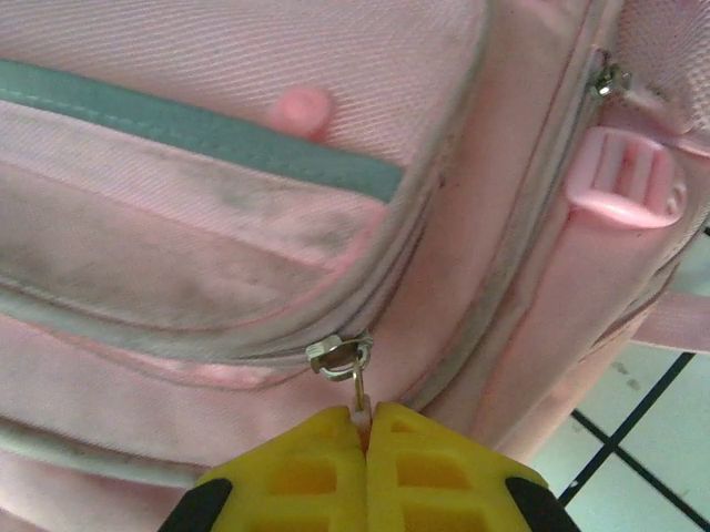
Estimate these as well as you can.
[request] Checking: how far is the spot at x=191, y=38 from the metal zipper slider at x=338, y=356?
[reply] The spot at x=191, y=38 and the metal zipper slider at x=338, y=356 are 0.087 meters apart.
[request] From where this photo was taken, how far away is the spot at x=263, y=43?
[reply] The spot at x=263, y=43 appears at a camera distance of 0.108 meters.
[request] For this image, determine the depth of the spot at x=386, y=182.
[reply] From where the picture was taken, the spot at x=386, y=182 is about 0.110 meters away.
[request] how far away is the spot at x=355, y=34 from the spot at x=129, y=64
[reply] Measured point to point, the spot at x=129, y=64 and the spot at x=355, y=34 are 0.056 meters apart.
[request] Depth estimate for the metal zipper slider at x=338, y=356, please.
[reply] The estimated depth of the metal zipper slider at x=338, y=356 from the camera is 0.110 meters.
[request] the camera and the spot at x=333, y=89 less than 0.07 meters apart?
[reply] No
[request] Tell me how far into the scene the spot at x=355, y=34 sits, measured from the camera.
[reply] The spot at x=355, y=34 has a depth from the camera of 0.110 meters.
